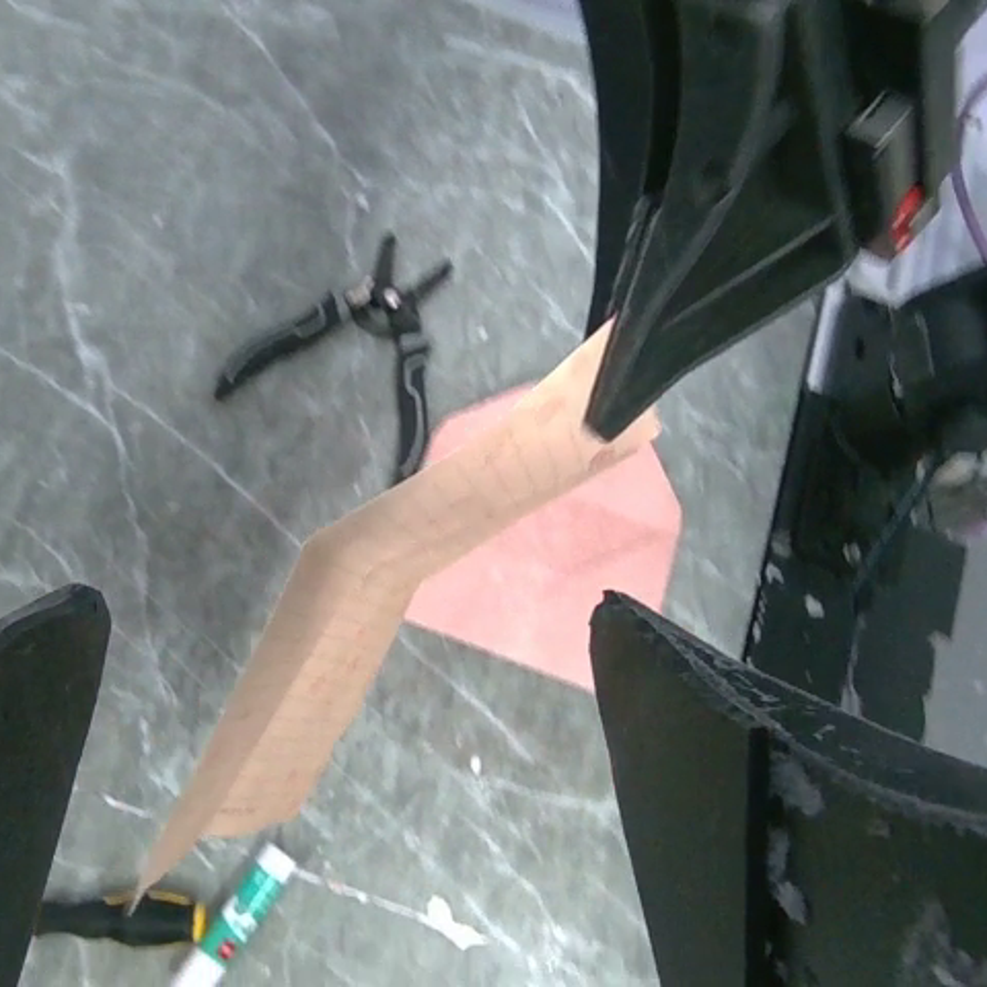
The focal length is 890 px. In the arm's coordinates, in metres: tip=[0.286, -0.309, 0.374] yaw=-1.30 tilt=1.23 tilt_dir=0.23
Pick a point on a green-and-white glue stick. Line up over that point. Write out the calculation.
Green-and-white glue stick: at (239, 916)
Where the gripper would land: (314, 705)
Error right in the picture ≈ -0.028 m
Error up in the picture ≈ -0.082 m
Picture right, in the arm's axes = (cos(yaw), sin(yaw)) = (cos(-1.30), sin(-1.30)) = (0.267, -0.964)
Picture up, in the arm's axes = (-sin(yaw), cos(yaw)) = (0.964, 0.267)
Move = error right × picture right + error up × picture up = -0.028 × (0.267, -0.964) + (-0.082) × (0.964, 0.267) = (-0.087, 0.005) m
Target = tip + move = (0.286, -0.309) + (-0.087, 0.005) = (0.199, -0.304) m
Distance to move = √((-0.087)² + 0.005²) = 0.087 m
Lined up to begin with (within 0.02 m)? 0.087 ≥ 0.02, so no
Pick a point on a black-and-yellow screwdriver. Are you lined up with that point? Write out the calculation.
Black-and-yellow screwdriver: at (167, 920)
Where the gripper would land: (314, 705)
Error right in the picture ≈ -0.063 m
Error up in the picture ≈ -0.083 m
Picture right, in the arm's axes = (cos(yaw), sin(yaw)) = (cos(-1.30), sin(-1.30)) = (0.267, -0.964)
Picture up, in the arm's axes = (-sin(yaw), cos(yaw)) = (0.964, 0.267)
Move = error right × picture right + error up × picture up = -0.063 × (0.267, -0.964) + (-0.083) × (0.964, 0.267) = (-0.097, 0.039) m
Target = tip + move = (0.286, -0.309) + (-0.097, 0.039) = (0.189, -0.270) m
Distance to move = √((-0.097)² + 0.039²) = 0.105 m
Lined up (within 0.02 m)? 0.105 ≥ 0.02, so no
